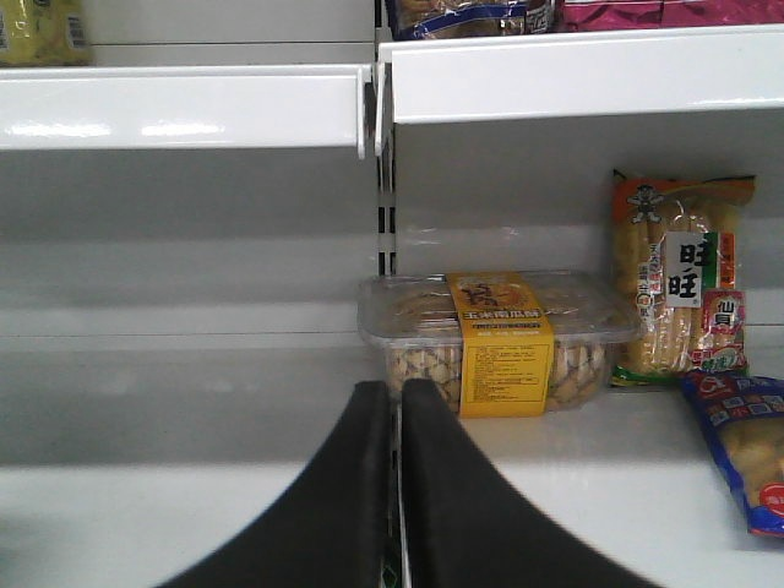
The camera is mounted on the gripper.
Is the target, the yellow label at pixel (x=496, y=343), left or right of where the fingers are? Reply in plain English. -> That's right.
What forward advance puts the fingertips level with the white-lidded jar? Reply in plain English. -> I don't see the white-lidded jar anywhere in the frame.
